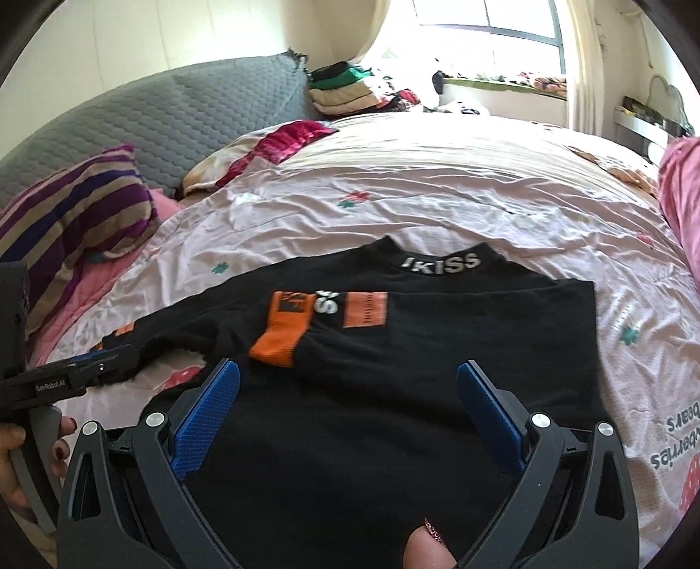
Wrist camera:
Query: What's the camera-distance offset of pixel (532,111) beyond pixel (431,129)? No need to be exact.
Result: 79 centimeters
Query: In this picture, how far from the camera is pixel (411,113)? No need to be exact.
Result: 131 centimeters
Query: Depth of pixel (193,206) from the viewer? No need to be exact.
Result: 62 centimeters
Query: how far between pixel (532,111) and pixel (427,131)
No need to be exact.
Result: 198 centimeters
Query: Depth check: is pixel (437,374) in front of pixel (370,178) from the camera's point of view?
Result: Yes
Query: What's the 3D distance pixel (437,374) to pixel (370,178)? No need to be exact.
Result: 46 centimeters
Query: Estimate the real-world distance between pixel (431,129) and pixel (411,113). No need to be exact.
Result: 50 centimeters
